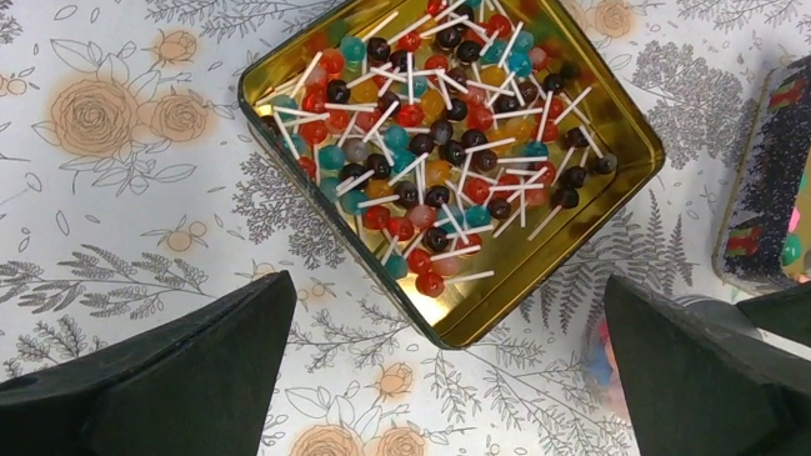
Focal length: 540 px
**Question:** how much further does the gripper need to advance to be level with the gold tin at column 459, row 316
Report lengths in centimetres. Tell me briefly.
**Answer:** About 7.7 centimeters along the axis.

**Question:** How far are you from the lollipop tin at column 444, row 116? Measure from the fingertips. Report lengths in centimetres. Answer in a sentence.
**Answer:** I'd put it at 18.8 centimeters.

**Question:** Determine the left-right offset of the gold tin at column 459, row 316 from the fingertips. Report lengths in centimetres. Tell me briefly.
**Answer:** Best guess: 0.6 centimeters to the right.

